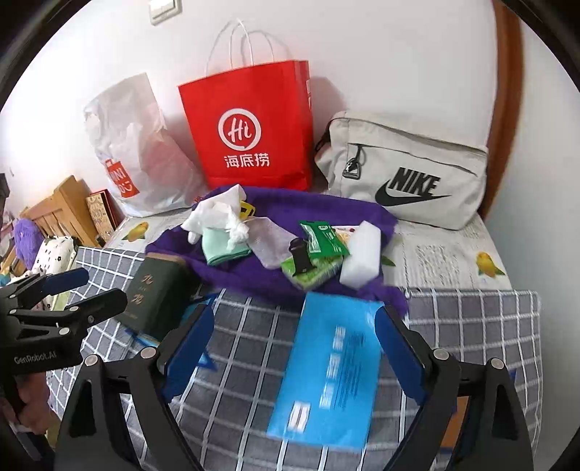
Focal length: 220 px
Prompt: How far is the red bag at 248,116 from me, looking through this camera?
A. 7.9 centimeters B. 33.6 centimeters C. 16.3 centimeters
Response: B

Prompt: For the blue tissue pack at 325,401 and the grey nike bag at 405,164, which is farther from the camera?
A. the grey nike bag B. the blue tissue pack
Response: A

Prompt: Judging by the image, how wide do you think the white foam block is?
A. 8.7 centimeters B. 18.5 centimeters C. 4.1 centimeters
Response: C

